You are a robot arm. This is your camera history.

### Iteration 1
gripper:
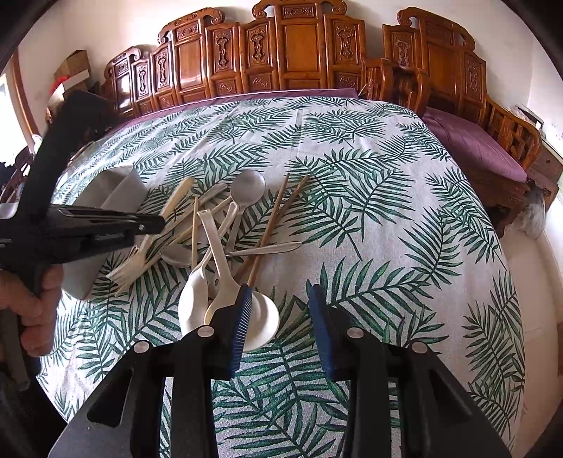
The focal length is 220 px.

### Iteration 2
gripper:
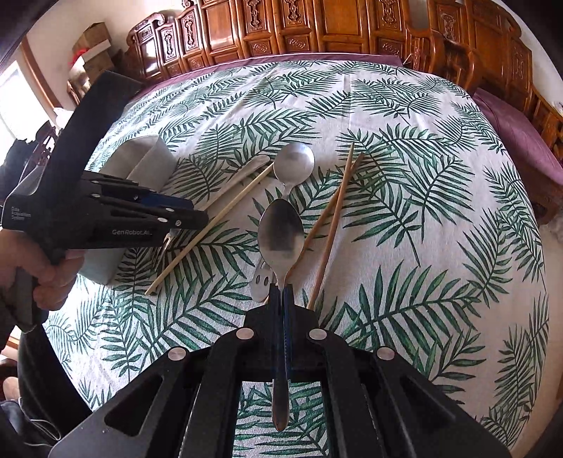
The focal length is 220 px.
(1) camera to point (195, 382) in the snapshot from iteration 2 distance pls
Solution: Point (195, 382) in the snapshot from iteration 2 has a depth from the camera of 6.4 centimeters.
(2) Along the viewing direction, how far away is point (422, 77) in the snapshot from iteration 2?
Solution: Point (422, 77) in the snapshot from iteration 2 sits 32.6 centimeters from the camera.

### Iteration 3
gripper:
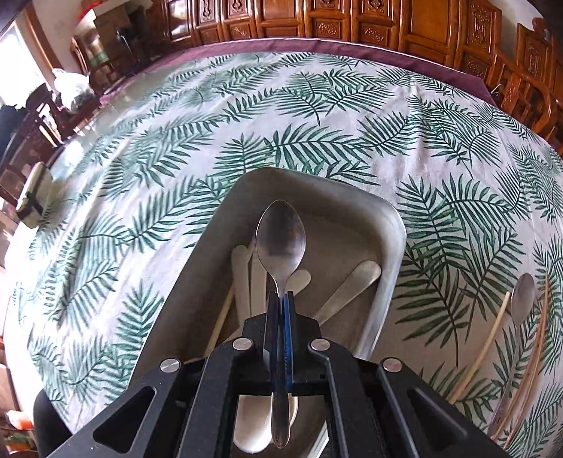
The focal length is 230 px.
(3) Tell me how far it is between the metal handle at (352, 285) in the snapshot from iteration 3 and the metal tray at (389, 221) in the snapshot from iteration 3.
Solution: The distance of the metal handle at (352, 285) in the snapshot from iteration 3 from the metal tray at (389, 221) in the snapshot from iteration 3 is about 5.6 centimeters.

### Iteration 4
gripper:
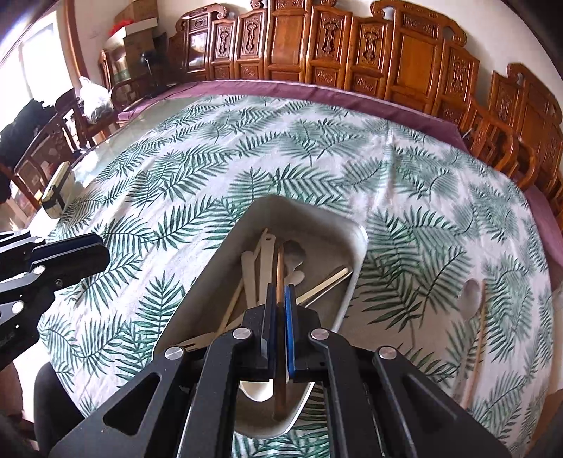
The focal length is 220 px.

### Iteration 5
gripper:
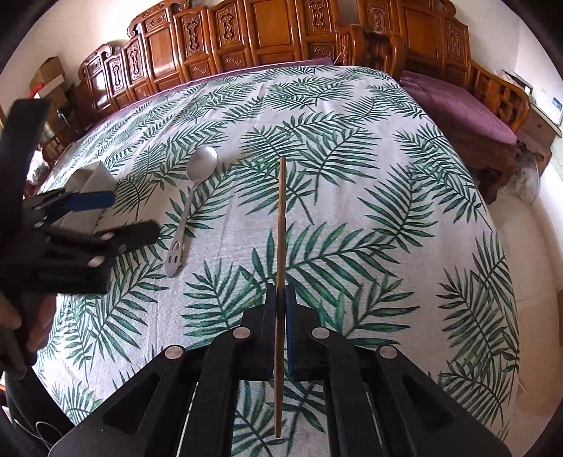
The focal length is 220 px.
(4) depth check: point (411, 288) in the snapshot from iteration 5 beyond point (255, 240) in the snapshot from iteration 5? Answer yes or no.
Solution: no

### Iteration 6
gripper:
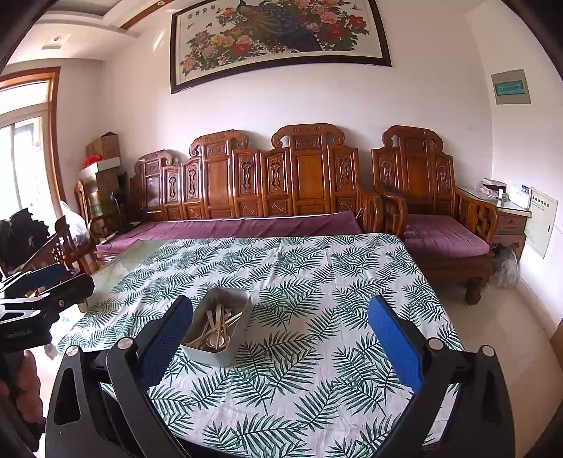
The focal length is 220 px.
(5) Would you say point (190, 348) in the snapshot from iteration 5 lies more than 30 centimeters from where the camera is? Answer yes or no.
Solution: no
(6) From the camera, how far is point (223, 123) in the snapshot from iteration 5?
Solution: Along the camera's viewing axis, point (223, 123) in the snapshot from iteration 5 is 30.7 centimeters out.
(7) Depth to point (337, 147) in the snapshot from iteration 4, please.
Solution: From where the picture was taken, point (337, 147) in the snapshot from iteration 4 is about 37.1 centimeters away.
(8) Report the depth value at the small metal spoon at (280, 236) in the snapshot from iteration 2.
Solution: From the lens, the small metal spoon at (280, 236) in the snapshot from iteration 2 is about 13.5 centimeters away.
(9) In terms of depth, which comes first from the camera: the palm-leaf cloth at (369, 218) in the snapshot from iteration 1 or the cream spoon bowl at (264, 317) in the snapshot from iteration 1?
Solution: Of the palm-leaf cloth at (369, 218) in the snapshot from iteration 1 and the cream spoon bowl at (264, 317) in the snapshot from iteration 1, nearest the camera position is the cream spoon bowl.
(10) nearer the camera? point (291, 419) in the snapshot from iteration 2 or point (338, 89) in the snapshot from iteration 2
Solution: Between point (291, 419) in the snapshot from iteration 2 and point (338, 89) in the snapshot from iteration 2, the one more in the foreground is point (291, 419) in the snapshot from iteration 2.
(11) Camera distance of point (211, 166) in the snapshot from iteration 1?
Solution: The camera sees point (211, 166) in the snapshot from iteration 1 at a depth of 31.6 centimeters.
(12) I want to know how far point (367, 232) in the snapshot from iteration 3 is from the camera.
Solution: The distance from the camera to point (367, 232) in the snapshot from iteration 3 comes out to 17.2 centimeters.
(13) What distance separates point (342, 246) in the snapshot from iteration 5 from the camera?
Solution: The distance between the lens and point (342, 246) in the snapshot from iteration 5 is 17.0 centimeters.
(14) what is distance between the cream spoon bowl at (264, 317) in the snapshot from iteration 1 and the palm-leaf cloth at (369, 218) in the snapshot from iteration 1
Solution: The Euclidean distance from the cream spoon bowl at (264, 317) in the snapshot from iteration 1 to the palm-leaf cloth at (369, 218) in the snapshot from iteration 1 measures 15.0 centimeters.
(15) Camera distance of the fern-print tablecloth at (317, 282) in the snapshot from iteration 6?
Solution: The fern-print tablecloth at (317, 282) in the snapshot from iteration 6 sits 63.0 centimeters from the camera.
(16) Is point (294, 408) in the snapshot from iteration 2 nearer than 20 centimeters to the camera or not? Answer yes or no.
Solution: yes
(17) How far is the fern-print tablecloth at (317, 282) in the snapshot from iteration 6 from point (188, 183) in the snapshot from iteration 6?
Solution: Measured in 3D, the distance from the fern-print tablecloth at (317, 282) in the snapshot from iteration 6 to point (188, 183) in the snapshot from iteration 6 is 147.5 centimeters.
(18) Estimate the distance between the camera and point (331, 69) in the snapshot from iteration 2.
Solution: The depth of point (331, 69) in the snapshot from iteration 2 is 36.8 centimeters.
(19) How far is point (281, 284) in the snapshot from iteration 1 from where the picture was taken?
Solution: In camera coordinates, point (281, 284) in the snapshot from iteration 1 has a depth of 18.4 centimeters.
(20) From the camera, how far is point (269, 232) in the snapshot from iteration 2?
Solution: The distance between the lens and point (269, 232) in the snapshot from iteration 2 is 13.5 centimeters.
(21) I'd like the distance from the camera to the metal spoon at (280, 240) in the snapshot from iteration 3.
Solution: As far as I can tell, the metal spoon at (280, 240) in the snapshot from iteration 3 is 13.5 centimeters from the camera.
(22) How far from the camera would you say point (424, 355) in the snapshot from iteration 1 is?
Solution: Point (424, 355) in the snapshot from iteration 1 lies at roughly 6.2 centimeters from the camera.
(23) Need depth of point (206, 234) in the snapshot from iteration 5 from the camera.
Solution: The photo places point (206, 234) in the snapshot from iteration 5 at a depth of 19.4 centimeters.
